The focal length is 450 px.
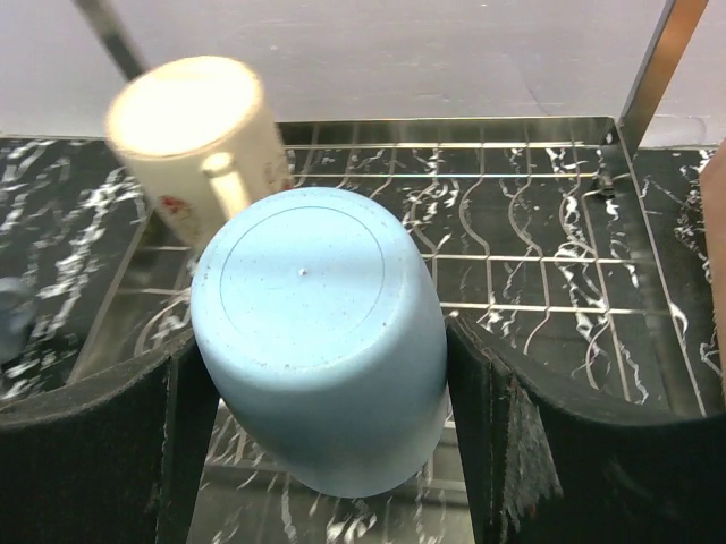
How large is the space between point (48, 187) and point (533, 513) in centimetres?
58.7

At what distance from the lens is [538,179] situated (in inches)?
16.50

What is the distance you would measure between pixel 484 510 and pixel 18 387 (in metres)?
0.41

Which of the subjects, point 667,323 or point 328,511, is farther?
point 667,323

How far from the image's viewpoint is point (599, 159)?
42.4 centimetres

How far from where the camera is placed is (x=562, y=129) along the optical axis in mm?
364

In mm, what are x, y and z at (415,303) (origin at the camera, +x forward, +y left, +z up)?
(104, -12, -6)

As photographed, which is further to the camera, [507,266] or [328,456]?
[507,266]

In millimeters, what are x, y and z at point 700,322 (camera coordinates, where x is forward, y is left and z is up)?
(328, -250, -34)

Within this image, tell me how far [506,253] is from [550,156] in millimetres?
126

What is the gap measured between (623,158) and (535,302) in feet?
0.42

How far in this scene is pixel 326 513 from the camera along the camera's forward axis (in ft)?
0.95

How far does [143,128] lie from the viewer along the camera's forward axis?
0.27 metres

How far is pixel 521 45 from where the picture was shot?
387mm

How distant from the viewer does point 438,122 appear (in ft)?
1.23

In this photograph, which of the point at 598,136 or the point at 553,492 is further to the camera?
the point at 598,136

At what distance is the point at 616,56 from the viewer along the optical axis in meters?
0.38

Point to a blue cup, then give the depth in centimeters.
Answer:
[318,340], 9.8 centimeters
